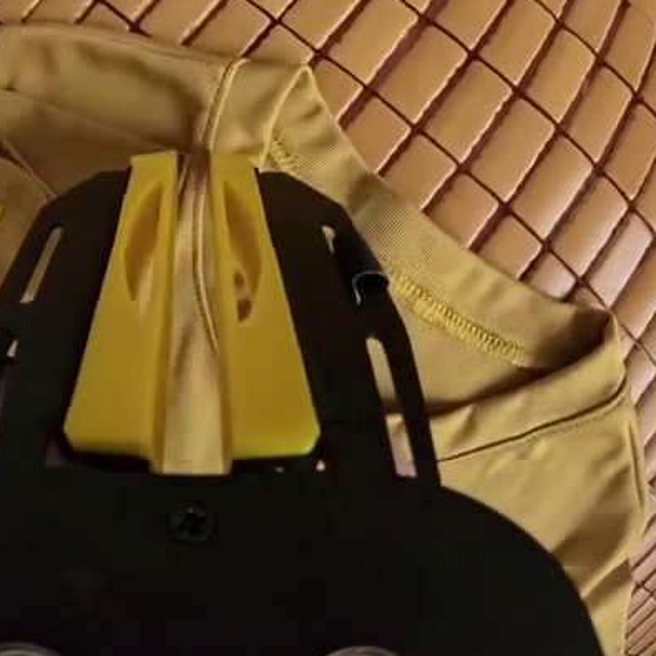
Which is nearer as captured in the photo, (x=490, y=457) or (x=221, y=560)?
(x=221, y=560)

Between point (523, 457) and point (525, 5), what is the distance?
18.7cm

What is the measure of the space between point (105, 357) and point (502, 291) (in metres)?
0.15

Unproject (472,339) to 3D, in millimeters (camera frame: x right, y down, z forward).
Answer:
(55, 7, 182)

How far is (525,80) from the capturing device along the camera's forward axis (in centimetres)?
16.5

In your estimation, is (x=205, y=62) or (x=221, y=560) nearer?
(x=221, y=560)

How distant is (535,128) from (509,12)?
0.05 m

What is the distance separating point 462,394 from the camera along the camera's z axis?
189 millimetres

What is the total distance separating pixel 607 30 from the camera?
0.533 ft

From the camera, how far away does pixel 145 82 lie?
14.7 centimetres

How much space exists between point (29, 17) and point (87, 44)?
0.130ft

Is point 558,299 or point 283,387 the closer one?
point 283,387

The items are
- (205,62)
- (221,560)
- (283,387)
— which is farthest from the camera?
(205,62)

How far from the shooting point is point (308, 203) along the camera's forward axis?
0.10 m

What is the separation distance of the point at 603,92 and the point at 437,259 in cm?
10.5

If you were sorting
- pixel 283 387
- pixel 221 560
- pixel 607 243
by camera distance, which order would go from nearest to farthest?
pixel 221 560, pixel 283 387, pixel 607 243

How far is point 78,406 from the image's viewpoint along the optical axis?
0.06 meters

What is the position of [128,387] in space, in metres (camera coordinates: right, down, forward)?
(-0.029, 0.010, 0.067)

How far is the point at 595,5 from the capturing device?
0.16m

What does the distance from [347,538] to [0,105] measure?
0.20 m

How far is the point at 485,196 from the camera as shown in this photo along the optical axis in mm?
174

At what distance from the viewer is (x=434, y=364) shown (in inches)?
7.27

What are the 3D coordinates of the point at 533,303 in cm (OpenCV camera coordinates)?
(8.0, -0.5, 18.1)
